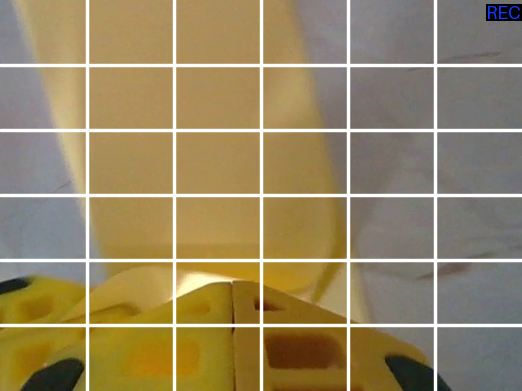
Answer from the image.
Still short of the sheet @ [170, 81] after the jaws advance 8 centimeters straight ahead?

no

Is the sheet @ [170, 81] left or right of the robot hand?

left

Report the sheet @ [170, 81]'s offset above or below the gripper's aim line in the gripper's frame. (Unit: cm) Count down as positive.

-3.5

